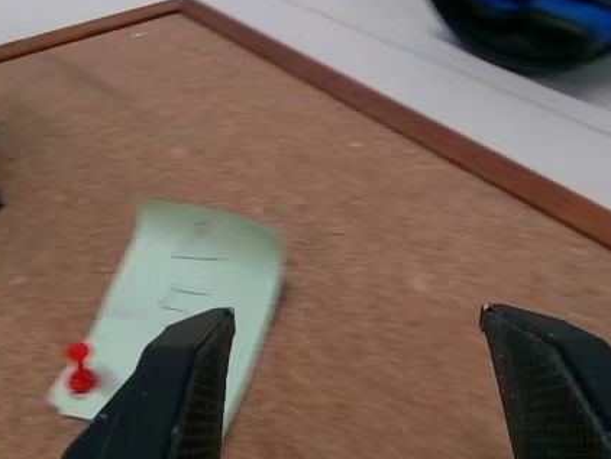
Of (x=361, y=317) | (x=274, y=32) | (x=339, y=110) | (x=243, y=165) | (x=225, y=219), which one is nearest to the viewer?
(x=361, y=317)

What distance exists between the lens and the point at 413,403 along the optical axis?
0.486 feet

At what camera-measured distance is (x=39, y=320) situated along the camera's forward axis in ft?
0.560

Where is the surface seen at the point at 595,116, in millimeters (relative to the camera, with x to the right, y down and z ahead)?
(145, -56, 289)

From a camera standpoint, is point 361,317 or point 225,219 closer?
point 361,317

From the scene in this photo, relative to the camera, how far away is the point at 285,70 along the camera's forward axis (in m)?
0.301

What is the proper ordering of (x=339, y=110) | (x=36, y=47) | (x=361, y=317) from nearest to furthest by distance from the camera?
(x=361, y=317) < (x=339, y=110) < (x=36, y=47)

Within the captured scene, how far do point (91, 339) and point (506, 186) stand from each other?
15.9 cm

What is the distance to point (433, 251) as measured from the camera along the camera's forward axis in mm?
194

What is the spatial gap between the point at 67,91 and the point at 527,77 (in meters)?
0.247

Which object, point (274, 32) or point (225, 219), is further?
point (274, 32)

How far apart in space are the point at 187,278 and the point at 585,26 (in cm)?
24.6

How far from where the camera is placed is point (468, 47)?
0.354 meters

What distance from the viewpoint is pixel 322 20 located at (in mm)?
385

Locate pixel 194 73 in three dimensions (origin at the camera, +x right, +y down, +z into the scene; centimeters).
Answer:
(-5.8, -8.1, 30.2)

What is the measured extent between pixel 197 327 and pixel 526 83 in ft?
0.928

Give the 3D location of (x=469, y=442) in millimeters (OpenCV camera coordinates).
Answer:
(41, 53, 139)

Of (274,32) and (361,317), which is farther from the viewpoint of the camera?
(274,32)

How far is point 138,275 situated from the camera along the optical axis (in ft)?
0.608

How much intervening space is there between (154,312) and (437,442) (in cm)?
9.1

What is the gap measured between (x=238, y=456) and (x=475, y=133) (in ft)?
0.645

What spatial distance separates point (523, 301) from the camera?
176 millimetres

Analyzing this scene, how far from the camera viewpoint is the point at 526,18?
32.0 centimetres
